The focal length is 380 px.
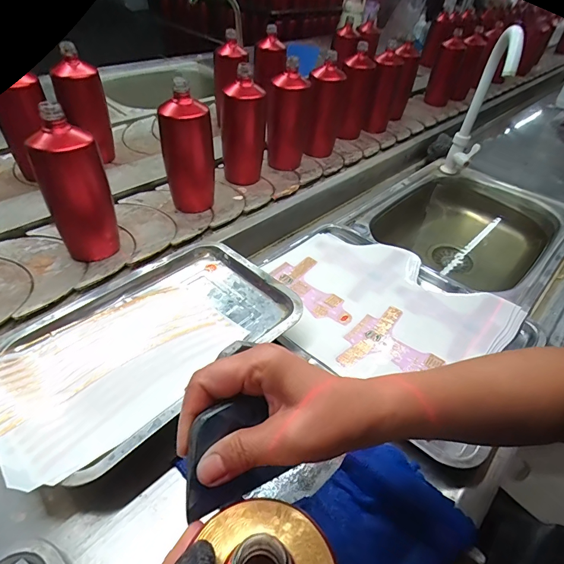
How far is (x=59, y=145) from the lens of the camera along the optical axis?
479 millimetres

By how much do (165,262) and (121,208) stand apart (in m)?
0.229

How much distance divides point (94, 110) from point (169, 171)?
24.4 cm

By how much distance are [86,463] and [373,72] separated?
967 millimetres

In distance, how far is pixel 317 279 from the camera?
595mm

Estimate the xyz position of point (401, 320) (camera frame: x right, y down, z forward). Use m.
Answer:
(0.169, 0.054, 0.537)

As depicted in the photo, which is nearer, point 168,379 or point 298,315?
point 168,379

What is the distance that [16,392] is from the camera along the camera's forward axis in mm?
365

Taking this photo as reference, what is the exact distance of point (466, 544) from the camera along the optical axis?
308 millimetres

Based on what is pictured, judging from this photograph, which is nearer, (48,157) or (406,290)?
(48,157)

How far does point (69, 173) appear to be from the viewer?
1.641 feet

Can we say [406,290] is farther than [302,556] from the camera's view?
Yes

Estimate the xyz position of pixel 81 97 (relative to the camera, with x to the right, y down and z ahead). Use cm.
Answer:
(-38.5, -35.4, 72.6)

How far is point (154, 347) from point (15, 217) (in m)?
0.393

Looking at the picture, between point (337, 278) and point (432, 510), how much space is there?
0.343 meters

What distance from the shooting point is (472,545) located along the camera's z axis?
0.307 metres

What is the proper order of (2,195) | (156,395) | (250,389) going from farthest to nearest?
(2,195), (156,395), (250,389)

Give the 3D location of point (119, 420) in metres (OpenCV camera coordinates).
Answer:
(-0.153, 0.130, 0.357)

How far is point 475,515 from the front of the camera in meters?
0.381

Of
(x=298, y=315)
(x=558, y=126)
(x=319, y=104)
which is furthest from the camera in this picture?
(x=558, y=126)

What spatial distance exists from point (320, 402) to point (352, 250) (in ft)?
1.522

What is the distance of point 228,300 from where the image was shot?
19.17 inches

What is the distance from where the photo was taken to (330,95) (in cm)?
85.3
